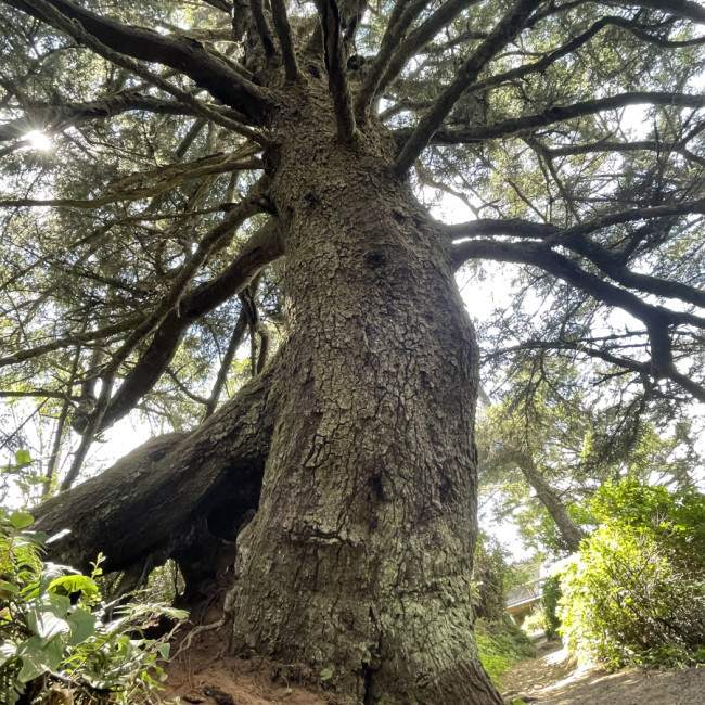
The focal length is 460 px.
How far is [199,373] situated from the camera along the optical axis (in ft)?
19.3

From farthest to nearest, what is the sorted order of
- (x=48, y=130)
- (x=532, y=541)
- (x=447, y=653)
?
1. (x=532, y=541)
2. (x=48, y=130)
3. (x=447, y=653)

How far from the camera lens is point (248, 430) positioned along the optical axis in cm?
232

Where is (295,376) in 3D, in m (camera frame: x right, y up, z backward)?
(-0.24, -0.10, -1.99)

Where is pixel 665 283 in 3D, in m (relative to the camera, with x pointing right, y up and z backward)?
(1.79, 0.39, -2.65)

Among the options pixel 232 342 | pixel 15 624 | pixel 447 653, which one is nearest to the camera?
pixel 15 624

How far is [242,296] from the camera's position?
4.07 metres

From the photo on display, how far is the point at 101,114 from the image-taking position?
2850 millimetres

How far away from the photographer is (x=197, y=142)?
5.57 metres

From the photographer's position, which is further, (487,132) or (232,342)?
(232,342)

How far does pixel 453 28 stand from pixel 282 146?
3651 mm

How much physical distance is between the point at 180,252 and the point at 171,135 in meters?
1.35

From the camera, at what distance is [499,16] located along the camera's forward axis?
4.42 metres

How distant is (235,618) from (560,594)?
954 cm

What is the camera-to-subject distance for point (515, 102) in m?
5.00

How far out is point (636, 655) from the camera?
3.67 m

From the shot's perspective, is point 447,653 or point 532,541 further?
point 532,541

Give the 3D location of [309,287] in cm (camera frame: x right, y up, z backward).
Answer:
(-21, 31, -222)

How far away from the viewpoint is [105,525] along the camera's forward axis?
2273 millimetres

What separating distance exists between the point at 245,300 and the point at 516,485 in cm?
1092

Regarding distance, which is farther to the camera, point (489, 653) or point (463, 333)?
point (489, 653)

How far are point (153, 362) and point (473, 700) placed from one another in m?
3.38

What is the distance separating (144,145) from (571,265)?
3.86 m
